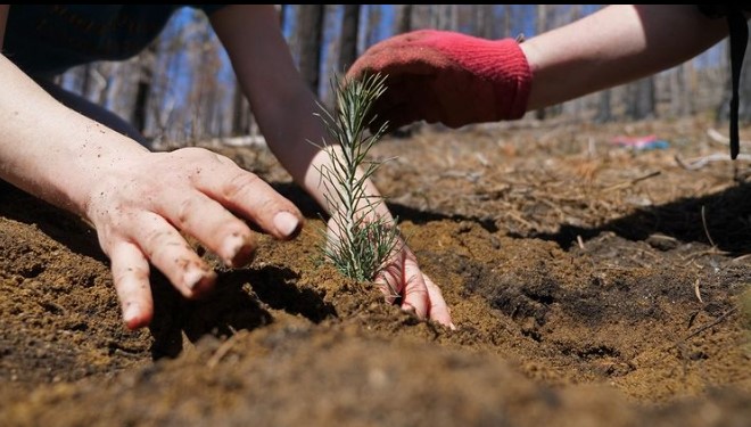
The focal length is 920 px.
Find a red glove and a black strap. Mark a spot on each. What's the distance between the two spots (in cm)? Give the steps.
Red glove: pixel (447, 77), depth: about 92.2 cm
Black strap: pixel (735, 70), depth: about 93.3 cm
Offset across the image: about 29.1 cm
Depth offset = 93.3 - 92.2 = 1.1 cm
Total distance = sqrt(offset across the image^2 + depth offset^2) = sqrt(29.1^2 + 1.1^2) = 29.1 cm
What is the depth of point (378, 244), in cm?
72.0
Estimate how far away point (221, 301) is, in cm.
64.9
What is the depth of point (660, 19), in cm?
96.2
